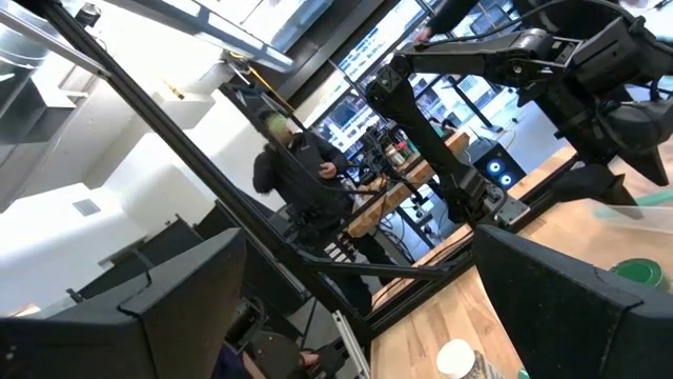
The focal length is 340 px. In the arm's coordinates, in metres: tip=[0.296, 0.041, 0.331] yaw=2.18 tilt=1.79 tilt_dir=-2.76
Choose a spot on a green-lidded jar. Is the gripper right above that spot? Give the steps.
Green-lidded jar: at (641, 270)
Spot straight below the gripper: below the image
Error right in the image ≈ 0.139 m
Error up in the image ≈ 0.193 m
Image right, in the arm's axes = (cos(yaw), sin(yaw)) = (cos(2.18), sin(2.18)) = (-0.572, 0.820)
Image up, in the arm's axes = (-sin(yaw), cos(yaw)) = (-0.820, -0.572)
Move = error right × image right + error up × image up = 0.139 × (-0.572, 0.820) + 0.193 × (-0.820, -0.572) = (-0.238, 0.004) m
Goal = tip + move = (0.296, 0.041) + (-0.238, 0.004) = (0.058, 0.045) m
Length of the move = √((-0.238)² + 0.004²) = 0.238 m
Lined up (within 0.02 m)? 0.238 ≥ 0.02, so no
